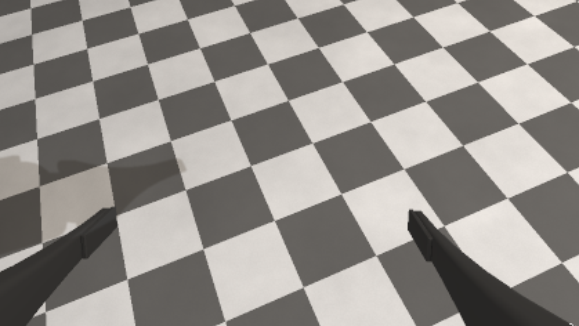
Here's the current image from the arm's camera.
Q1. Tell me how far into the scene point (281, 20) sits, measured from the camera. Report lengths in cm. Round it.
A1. 41

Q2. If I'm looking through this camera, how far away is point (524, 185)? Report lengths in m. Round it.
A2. 0.29

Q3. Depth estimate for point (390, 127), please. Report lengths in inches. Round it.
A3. 13

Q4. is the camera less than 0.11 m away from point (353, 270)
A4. No.

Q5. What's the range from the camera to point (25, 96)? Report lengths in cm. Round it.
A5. 37

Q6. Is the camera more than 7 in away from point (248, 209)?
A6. Yes.

